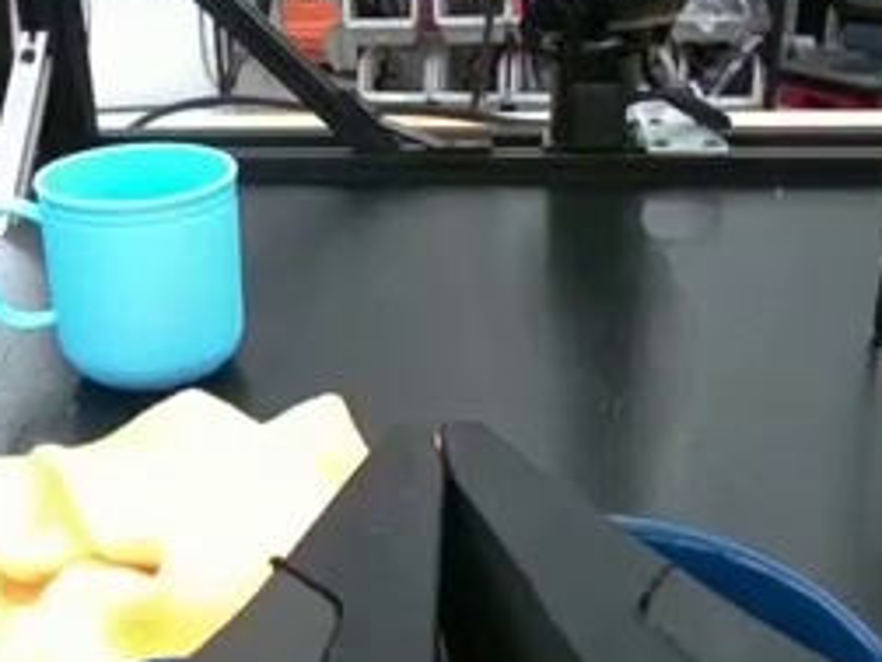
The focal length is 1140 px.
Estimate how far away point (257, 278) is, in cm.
62.9
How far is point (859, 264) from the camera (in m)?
0.599
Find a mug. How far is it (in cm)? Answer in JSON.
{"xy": [131, 211], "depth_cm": 46.1}
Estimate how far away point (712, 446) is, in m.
0.442
